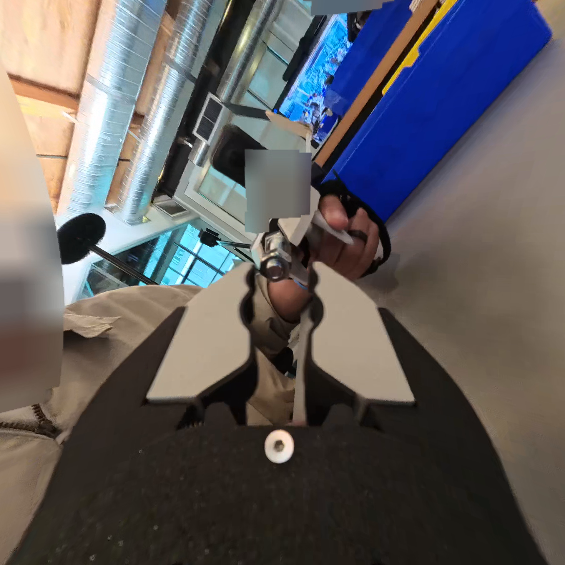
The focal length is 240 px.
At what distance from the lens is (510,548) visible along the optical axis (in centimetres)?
4.0

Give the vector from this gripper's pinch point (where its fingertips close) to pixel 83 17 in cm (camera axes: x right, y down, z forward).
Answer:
(-184.4, -244.8, 205.2)

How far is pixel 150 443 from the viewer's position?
0.174ft

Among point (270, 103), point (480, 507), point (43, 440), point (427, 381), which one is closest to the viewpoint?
point (480, 507)

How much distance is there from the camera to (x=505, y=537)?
41 millimetres

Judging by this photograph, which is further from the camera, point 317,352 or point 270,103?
point 270,103

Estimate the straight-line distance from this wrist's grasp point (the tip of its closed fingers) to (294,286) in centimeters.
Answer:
27.2

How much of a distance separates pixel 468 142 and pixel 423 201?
0.271 feet

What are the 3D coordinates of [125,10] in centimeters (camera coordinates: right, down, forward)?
(-127.8, -221.3, 192.6)

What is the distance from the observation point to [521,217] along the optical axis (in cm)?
16.0

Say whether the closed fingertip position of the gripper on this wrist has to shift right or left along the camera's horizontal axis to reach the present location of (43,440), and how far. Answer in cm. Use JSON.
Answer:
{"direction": "left", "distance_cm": 22.4}

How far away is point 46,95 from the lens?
2225mm

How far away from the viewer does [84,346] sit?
308 millimetres

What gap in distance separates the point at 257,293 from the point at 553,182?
39.3 cm

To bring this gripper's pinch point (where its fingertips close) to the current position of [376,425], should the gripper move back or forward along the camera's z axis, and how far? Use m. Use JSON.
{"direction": "back", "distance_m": 0.085}

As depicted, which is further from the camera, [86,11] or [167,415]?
[86,11]

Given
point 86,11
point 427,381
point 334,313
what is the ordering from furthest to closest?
1. point 86,11
2. point 334,313
3. point 427,381

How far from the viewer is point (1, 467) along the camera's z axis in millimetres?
193

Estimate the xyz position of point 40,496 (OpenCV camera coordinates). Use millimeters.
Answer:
(-194, 172, 191)

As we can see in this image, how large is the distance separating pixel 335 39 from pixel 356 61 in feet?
11.101

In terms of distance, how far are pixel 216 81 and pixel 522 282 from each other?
514.6 cm

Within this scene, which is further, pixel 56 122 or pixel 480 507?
pixel 56 122

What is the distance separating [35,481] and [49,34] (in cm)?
350.1

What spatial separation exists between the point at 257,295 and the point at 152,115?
3521 mm

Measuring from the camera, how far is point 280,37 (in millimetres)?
3855

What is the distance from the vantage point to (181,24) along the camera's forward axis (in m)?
2.483

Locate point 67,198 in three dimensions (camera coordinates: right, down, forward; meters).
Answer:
(-2.409, -0.945, 2.657)
